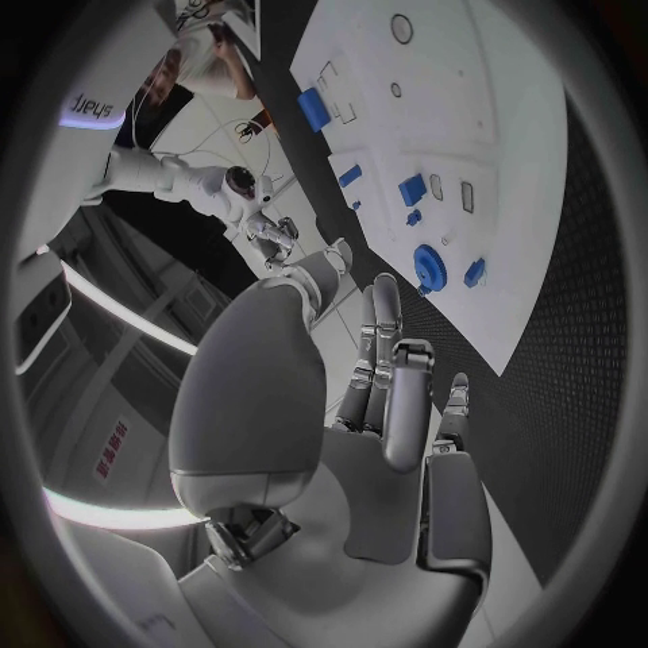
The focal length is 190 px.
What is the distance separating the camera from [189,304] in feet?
7.493

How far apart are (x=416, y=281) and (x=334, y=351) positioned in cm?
140.4

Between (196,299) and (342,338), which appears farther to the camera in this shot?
(196,299)

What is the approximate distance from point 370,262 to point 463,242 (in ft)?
1.174

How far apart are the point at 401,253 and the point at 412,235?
0.189 feet

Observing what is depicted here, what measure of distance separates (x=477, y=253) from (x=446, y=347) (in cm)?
20.8

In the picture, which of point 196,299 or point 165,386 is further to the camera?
point 196,299

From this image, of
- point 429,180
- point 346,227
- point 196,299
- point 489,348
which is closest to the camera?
point 429,180

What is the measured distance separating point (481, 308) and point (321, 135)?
1.314ft

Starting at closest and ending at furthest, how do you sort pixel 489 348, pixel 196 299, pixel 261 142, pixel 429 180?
pixel 429 180 → pixel 489 348 → pixel 261 142 → pixel 196 299

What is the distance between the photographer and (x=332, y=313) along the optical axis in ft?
6.368

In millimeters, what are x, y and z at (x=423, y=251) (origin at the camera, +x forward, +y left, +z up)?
(212, -124, 76)

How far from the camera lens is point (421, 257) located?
218 mm

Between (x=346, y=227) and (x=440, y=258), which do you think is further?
(x=346, y=227)

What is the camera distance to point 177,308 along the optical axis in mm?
2177

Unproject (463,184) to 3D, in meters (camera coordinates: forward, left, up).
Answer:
(0.110, -0.112, 0.093)

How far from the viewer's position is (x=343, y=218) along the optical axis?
20.47 inches

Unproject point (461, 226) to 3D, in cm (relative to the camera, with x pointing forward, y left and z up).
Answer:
(14.0, -12.8, 7.6)

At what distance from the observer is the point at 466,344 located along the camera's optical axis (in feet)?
0.772

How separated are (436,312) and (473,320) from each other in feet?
0.299

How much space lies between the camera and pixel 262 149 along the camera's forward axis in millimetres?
1153

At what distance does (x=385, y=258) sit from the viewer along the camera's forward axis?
36.2 cm

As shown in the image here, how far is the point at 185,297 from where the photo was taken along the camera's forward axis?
222.8 cm
